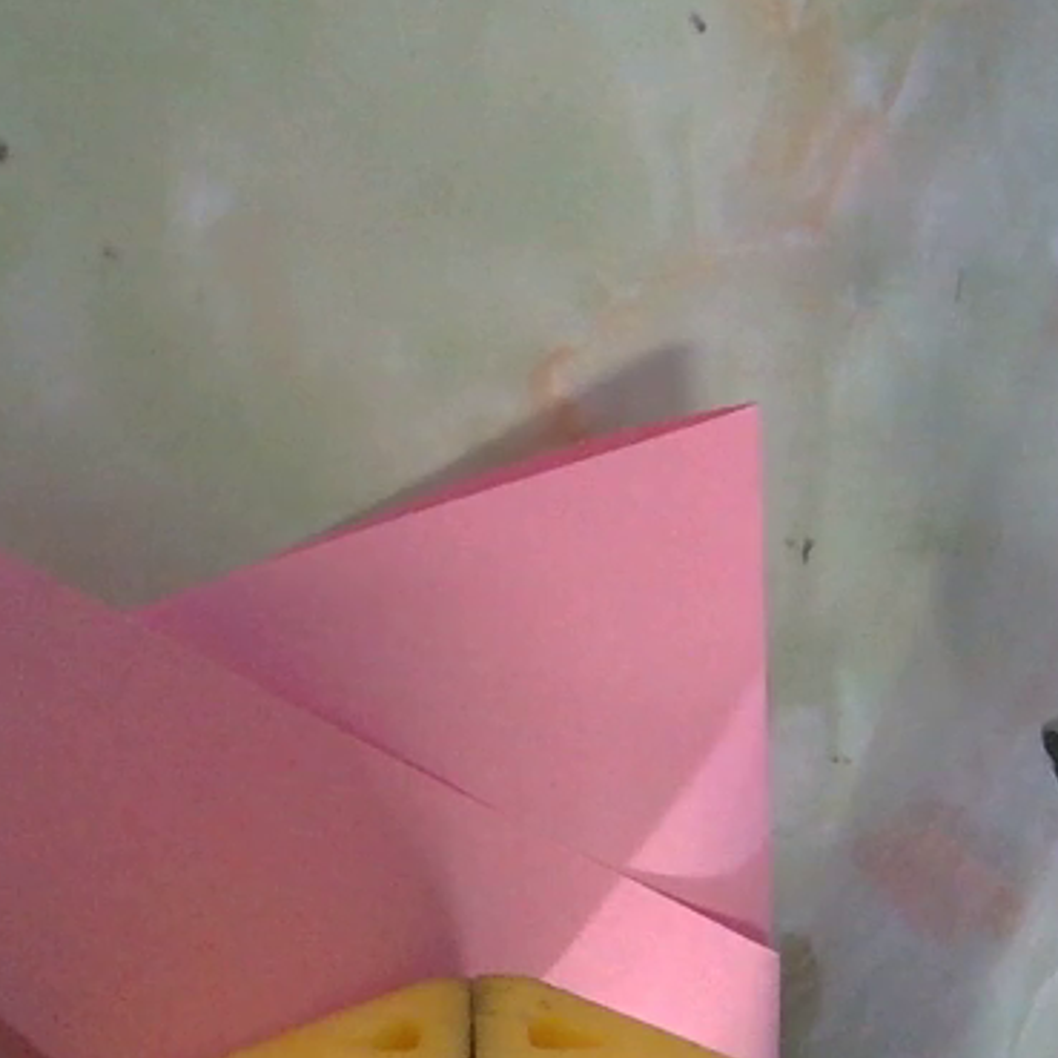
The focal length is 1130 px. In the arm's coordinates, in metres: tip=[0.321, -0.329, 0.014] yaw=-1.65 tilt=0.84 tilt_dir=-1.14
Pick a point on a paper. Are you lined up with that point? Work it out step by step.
Paper: at (161, 867)
Spot straight below the gripper: (471, 962)
Error right in the picture ~ -0.028 m
Error up in the picture ~ 0.016 m
Picture right, in the arm's axes = (cos(yaw), sin(yaw)) = (cos(-1.65), sin(-1.65)) = (-0.079, -0.997)
Picture up, in the arm's axes = (-sin(yaw), cos(yaw)) = (0.997, -0.079)
Move = error right * picture right + error up * picture up = -0.028 * (-0.079, -0.997) + 0.016 * (0.997, -0.079) = (0.018, 0.027) m
Goal = tip + move = (0.321, -0.329) + (0.018, 0.027) = (0.339, -0.302) m
Length of the move = sqrt(0.018**2 + 0.027**2) = 0.032 m
Lined up (within 0.02 m)? 0.032 >= 0.02, so no
